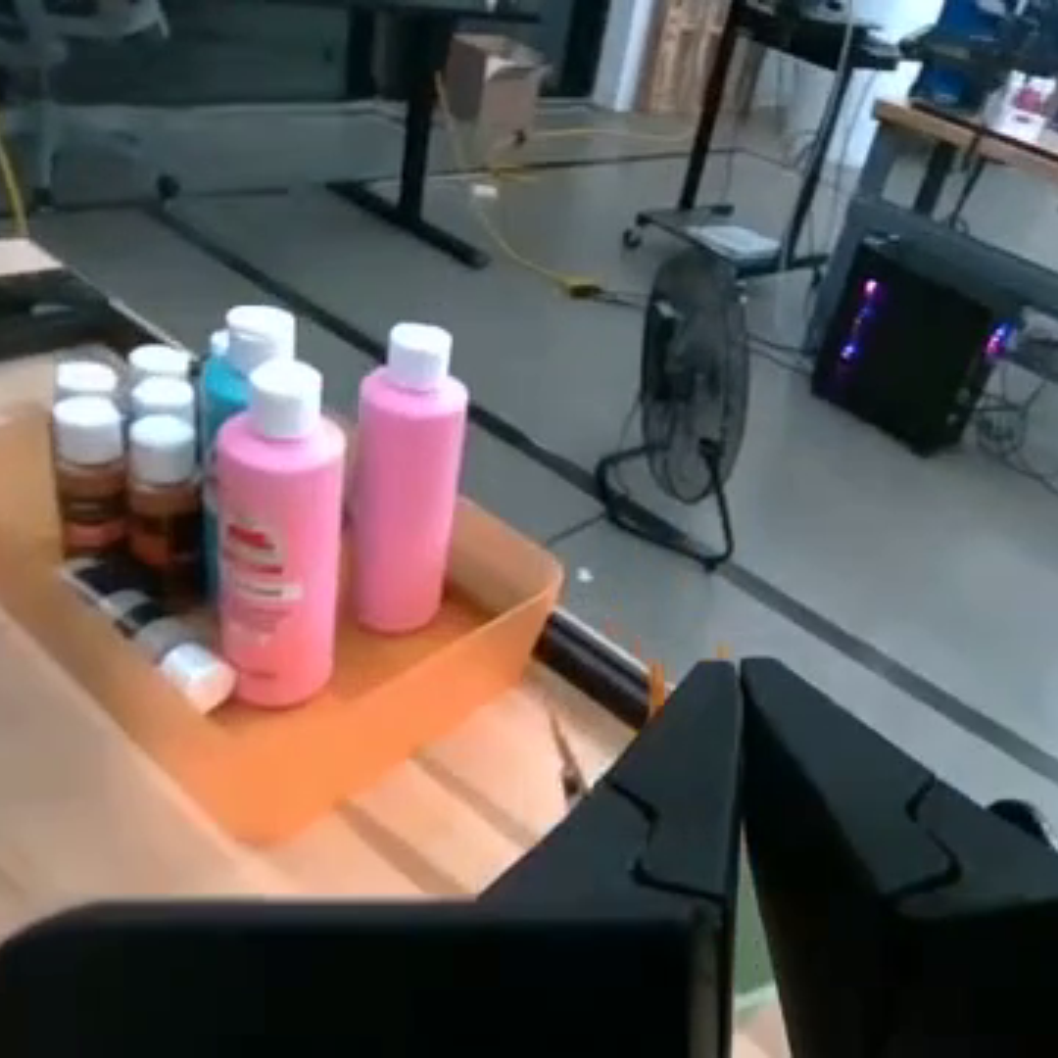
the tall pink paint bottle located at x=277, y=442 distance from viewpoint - 37.5 centimeters
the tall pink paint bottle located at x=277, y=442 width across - 4.6 centimeters
